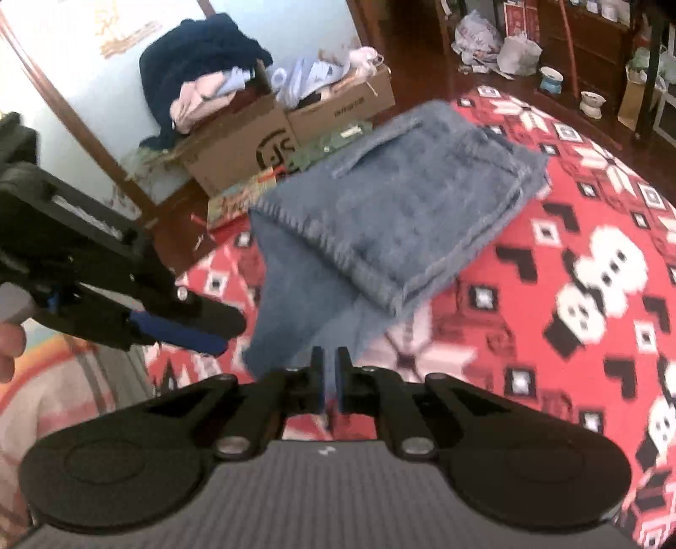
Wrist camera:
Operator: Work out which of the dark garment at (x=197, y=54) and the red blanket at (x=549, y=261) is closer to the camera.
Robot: The red blanket is in front.
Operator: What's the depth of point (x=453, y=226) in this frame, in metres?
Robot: Around 0.212 m.
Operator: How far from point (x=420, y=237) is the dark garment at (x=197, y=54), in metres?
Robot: About 1.061 m apart.
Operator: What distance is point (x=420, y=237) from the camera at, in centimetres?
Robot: I'd estimate 21.5 cm.
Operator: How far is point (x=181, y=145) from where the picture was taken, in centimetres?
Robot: 105.1 cm from the camera.
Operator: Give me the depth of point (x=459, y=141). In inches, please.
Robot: Estimated at 9.8 in.
